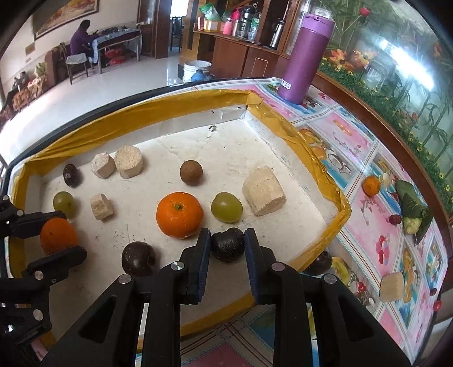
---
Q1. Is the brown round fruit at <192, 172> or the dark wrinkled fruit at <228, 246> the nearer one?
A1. The dark wrinkled fruit.

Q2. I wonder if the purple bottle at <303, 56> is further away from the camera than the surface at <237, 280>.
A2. Yes.

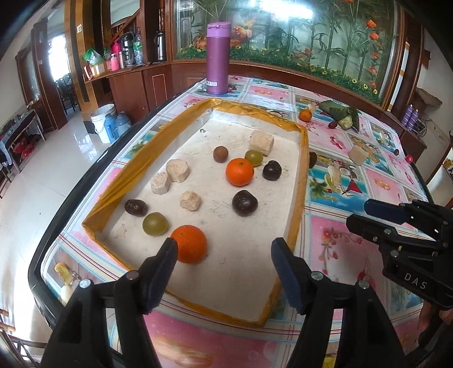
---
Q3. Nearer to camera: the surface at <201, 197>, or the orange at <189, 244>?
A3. The orange at <189, 244>.

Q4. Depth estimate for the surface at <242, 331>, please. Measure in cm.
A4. 11.4 cm.

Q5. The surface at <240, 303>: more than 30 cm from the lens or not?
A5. No.

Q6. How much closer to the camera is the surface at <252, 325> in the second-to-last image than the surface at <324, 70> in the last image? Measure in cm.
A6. 77.1 cm.

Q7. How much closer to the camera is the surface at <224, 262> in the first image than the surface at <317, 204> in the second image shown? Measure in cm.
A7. 8.1 cm.

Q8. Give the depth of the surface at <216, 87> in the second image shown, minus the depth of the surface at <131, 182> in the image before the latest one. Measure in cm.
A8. 26.3 cm.

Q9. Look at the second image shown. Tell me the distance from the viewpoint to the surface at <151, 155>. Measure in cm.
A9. 20.5 cm.

